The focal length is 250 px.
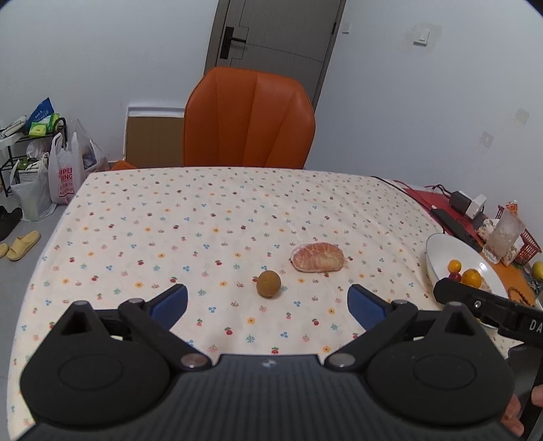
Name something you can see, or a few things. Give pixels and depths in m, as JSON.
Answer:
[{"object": "small brown fruit", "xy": [268, 283], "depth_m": 0.249}, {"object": "tablecloth", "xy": [204, 217], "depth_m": 0.337}]

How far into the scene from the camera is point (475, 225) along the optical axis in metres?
0.577

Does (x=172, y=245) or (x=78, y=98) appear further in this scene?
(x=78, y=98)

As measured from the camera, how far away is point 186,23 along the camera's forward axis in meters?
1.162

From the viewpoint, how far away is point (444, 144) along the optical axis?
87.1 centimetres

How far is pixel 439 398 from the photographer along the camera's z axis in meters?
0.038

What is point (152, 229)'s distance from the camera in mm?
296

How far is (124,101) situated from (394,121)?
1.683 metres

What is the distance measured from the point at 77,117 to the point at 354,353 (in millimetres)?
1987

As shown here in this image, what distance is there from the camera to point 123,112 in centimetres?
140.1

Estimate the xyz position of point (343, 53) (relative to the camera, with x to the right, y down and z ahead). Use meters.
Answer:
(0.531, -1.223, 1.423)

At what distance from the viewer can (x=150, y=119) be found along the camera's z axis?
140.2cm

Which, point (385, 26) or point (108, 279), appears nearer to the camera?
point (108, 279)

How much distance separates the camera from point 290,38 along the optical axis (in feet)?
4.651

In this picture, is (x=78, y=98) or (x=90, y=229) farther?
(x=78, y=98)

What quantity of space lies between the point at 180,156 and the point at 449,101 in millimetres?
1625

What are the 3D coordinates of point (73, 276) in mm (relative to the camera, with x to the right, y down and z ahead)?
(-212, 54, 209)

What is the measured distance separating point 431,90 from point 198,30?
4.640 ft
